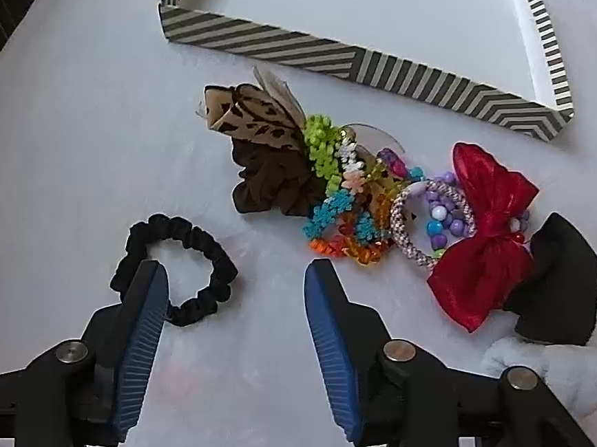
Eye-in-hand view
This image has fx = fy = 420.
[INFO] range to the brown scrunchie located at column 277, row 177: 9.1 inches.
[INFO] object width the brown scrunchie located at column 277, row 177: 1.8 inches.
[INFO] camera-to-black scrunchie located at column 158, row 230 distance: 9.3 inches.
